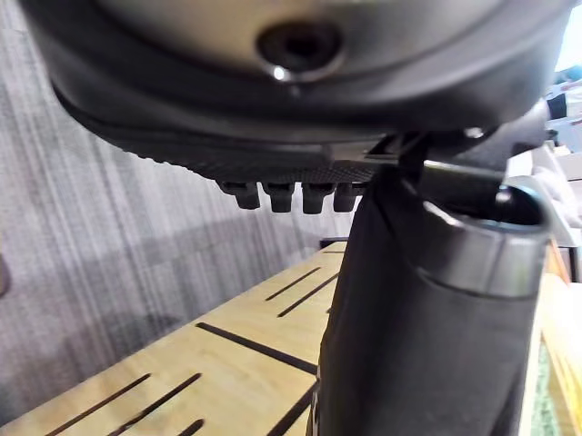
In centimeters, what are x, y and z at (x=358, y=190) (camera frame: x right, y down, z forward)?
(2.2, -1.7, 10.6)

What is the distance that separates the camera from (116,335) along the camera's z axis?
66.9 cm

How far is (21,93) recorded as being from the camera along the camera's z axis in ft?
1.790

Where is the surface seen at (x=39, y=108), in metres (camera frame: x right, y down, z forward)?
(-0.561, -0.269, 0.569)

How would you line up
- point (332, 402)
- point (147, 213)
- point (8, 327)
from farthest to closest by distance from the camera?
point (147, 213) → point (8, 327) → point (332, 402)

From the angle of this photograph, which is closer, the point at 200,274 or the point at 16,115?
the point at 16,115

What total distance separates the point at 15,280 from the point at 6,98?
369mm

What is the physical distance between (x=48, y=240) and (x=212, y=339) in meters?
0.421

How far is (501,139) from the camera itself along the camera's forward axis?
5.4 cm

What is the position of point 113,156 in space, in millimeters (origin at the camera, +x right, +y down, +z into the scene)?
(-468, -192, 673)

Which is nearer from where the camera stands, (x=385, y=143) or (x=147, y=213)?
(x=385, y=143)

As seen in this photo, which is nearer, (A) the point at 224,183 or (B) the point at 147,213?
(A) the point at 224,183

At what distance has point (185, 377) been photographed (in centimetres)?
43.6

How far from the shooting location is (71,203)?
0.613m

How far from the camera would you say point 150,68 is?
0.141ft

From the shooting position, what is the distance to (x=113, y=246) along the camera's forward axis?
67.0 centimetres

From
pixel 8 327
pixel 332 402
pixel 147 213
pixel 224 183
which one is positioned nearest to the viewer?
pixel 332 402

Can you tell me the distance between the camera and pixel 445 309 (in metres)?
0.051

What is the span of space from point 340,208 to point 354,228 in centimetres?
5.2

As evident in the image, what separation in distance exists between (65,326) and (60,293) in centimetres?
7.3

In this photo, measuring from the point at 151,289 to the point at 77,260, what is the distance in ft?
0.585

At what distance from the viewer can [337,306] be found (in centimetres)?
7.5

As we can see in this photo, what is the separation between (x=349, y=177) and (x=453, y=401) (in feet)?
0.194
